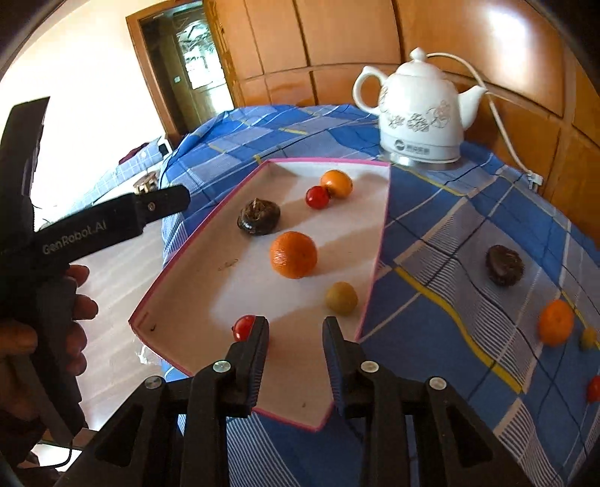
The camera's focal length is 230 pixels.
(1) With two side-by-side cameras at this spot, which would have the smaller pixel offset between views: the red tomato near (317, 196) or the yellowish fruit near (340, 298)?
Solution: The red tomato.
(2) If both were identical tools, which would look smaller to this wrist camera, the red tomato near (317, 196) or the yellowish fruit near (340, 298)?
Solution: The red tomato.
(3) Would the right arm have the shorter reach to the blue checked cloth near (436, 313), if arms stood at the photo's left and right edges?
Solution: Yes.
